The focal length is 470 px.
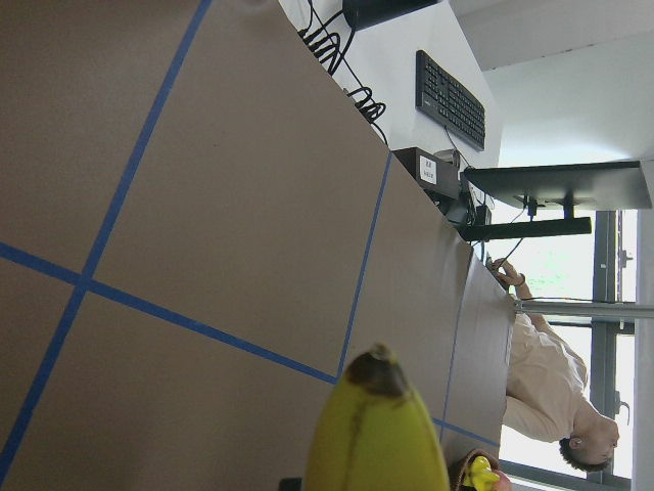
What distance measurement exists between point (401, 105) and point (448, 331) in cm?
51.1

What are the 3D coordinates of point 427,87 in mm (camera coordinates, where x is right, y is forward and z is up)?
(246, 1158, 391)

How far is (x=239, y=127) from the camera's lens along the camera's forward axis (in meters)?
0.54

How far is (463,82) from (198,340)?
1.20 m

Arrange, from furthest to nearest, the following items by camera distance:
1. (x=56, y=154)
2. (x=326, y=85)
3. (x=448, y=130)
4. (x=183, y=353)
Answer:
(x=448, y=130) → (x=326, y=85) → (x=183, y=353) → (x=56, y=154)

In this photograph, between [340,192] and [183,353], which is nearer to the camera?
[183,353]

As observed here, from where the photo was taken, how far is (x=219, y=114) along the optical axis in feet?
1.70

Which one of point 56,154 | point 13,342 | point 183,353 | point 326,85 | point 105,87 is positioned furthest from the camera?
point 326,85

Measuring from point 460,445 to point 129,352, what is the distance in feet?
2.76

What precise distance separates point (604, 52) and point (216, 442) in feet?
7.56

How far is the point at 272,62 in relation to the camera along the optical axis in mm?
588

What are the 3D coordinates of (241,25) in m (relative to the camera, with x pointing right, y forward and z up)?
(-0.099, 0.548, 0.257)

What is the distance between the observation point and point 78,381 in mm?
393

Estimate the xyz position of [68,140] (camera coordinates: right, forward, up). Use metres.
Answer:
(-0.213, 0.391, 0.088)

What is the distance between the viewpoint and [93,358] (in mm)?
404

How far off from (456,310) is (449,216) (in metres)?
0.26

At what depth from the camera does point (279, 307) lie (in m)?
0.59

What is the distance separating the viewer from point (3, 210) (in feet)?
1.15

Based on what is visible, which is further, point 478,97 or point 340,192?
point 478,97

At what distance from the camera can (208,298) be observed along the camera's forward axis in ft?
1.65

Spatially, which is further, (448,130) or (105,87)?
(448,130)

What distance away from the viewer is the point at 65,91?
1.279 feet

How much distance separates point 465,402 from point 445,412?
4.57 inches
